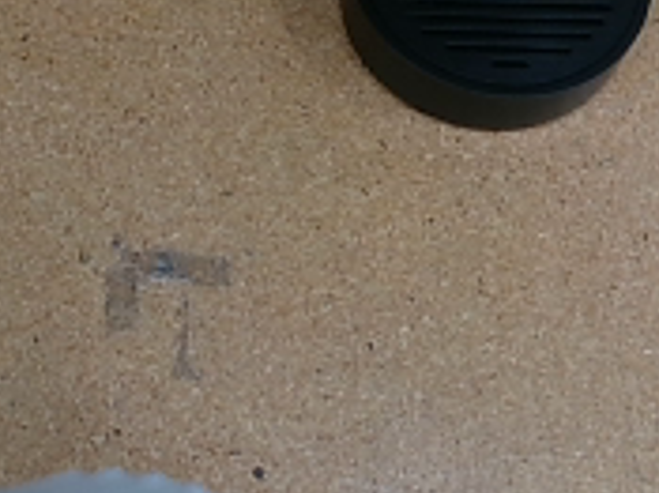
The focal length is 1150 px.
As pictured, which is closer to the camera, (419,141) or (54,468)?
(54,468)

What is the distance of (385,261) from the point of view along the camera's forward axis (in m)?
0.422

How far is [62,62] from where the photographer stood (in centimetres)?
43.6

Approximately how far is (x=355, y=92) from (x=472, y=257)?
0.079 m

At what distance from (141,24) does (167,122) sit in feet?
0.145

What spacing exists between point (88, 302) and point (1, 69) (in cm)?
10.0

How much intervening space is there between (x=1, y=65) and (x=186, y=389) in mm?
144

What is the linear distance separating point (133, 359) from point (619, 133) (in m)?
0.206

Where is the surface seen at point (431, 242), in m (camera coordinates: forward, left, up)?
(0.427, -0.038, 0.001)

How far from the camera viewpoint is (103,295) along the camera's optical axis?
1.332ft

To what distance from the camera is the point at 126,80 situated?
1.432ft

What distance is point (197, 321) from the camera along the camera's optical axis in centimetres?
40.6

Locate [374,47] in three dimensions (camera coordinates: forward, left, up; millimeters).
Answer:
(433, -17, 76)

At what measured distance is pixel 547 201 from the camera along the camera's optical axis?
0.438m

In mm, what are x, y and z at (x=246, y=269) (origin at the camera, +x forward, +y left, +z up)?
(415, 30, -8)

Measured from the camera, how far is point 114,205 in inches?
16.47

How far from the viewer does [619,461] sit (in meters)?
0.406

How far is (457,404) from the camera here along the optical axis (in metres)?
0.407

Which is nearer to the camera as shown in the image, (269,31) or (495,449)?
(495,449)

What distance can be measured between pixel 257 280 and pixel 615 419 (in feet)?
0.442
